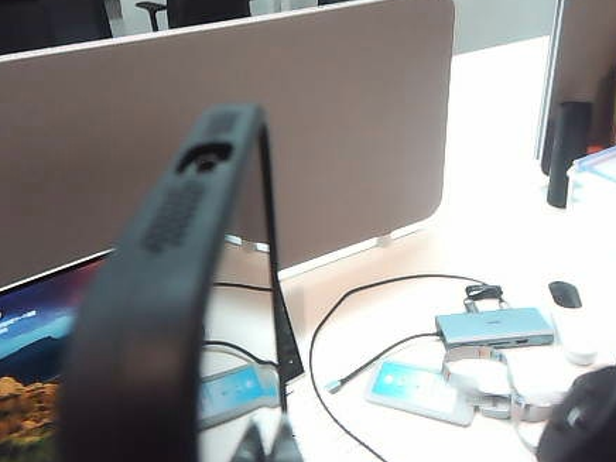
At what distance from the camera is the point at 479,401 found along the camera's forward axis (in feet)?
2.145

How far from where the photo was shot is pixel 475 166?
1169 mm

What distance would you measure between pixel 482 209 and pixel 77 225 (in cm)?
62.7

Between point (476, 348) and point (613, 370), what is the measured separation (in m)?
0.412

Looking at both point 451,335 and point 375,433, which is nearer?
point 375,433

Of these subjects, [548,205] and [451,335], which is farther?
[548,205]

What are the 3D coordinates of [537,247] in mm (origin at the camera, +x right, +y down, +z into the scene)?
(324, 24, 913)

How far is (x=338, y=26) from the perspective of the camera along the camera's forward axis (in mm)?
735

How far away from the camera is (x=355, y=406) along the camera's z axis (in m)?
0.668

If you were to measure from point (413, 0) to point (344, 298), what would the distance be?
1.254ft

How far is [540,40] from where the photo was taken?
196.6 cm

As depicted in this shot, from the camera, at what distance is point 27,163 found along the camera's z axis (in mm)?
622

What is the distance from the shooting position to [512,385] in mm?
676

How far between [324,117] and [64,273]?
36.2 cm

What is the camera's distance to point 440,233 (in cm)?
96.2

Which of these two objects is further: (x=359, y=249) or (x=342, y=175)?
(x=359, y=249)

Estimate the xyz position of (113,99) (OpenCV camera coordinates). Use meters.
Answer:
(-0.196, -0.132, 0.639)

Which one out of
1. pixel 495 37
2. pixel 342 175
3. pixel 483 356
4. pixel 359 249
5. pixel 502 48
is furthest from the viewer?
pixel 495 37

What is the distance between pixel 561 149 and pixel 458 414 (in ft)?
1.653

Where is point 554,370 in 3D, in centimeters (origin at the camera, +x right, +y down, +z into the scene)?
(26.2, 14.8, 69.7)

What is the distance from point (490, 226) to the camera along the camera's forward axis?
3.190ft

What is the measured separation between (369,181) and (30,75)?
442 mm

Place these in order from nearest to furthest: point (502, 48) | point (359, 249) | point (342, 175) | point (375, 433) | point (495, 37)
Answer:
point (375, 433)
point (342, 175)
point (359, 249)
point (502, 48)
point (495, 37)
